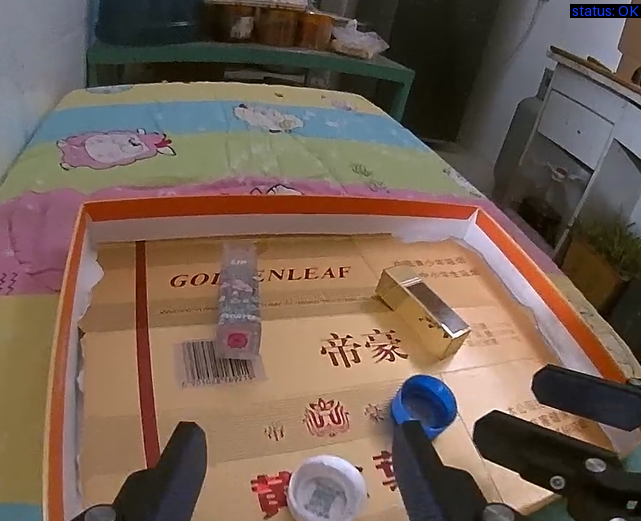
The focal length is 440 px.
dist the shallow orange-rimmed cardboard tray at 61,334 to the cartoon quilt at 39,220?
About 15.4 cm
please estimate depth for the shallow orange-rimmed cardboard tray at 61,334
About 16.0 cm
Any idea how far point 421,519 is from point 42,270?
About 24.8 cm
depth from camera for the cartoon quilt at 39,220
About 26.7 cm
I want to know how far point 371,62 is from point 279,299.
About 97.7 cm
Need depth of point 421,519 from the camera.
About 8.3 cm
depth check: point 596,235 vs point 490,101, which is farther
Point 490,101
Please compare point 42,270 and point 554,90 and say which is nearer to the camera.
Point 42,270
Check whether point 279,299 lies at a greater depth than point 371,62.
No
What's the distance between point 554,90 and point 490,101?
About 94.1 cm
